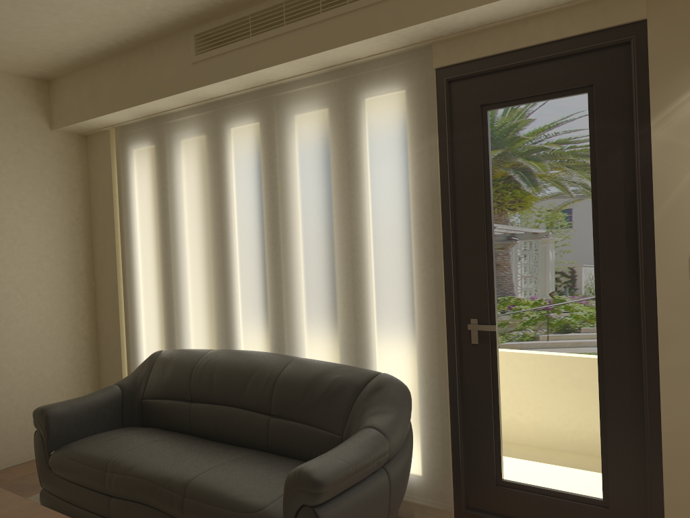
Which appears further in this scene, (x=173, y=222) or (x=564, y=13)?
(x=173, y=222)

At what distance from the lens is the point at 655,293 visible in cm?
259

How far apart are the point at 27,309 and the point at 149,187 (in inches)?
53.6

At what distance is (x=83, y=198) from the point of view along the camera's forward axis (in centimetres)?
507

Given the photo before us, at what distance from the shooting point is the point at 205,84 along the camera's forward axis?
376 cm

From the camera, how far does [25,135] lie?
4691 mm

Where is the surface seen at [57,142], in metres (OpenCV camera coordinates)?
(-2.35, -0.95, 4.90)

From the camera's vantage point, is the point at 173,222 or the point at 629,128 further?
the point at 173,222

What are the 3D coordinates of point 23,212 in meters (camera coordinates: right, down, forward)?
(-2.51, -0.37, 4.66)

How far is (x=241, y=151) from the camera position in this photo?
399 centimetres

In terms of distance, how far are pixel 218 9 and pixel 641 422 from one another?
3169 mm

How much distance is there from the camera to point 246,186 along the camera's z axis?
3980mm

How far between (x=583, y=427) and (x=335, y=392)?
1229mm

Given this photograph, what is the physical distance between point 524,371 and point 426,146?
1.27 m

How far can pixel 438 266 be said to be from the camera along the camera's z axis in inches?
125

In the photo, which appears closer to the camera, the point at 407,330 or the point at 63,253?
the point at 407,330

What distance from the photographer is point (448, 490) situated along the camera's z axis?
3197mm

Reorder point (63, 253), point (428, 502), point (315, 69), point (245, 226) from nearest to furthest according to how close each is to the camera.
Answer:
point (428, 502) → point (315, 69) → point (245, 226) → point (63, 253)

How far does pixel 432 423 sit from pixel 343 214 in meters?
1.28

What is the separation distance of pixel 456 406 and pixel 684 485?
1074 mm

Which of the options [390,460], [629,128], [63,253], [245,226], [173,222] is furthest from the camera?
[63,253]

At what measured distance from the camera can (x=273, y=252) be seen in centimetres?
387

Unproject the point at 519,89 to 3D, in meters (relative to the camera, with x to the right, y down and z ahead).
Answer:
(0.85, -0.83, 2.92)
